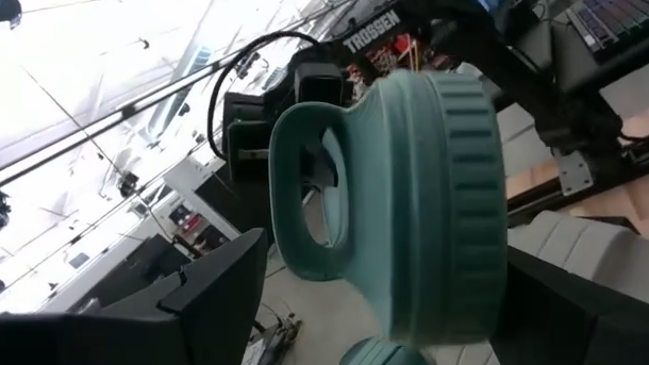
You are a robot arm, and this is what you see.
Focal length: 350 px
The surface at (117, 118) is at a depth of 285 centimetres.
The surface at (561, 62) is at a depth of 90 centimetres.
The surface at (322, 319) is at a depth of 291 centimetres.
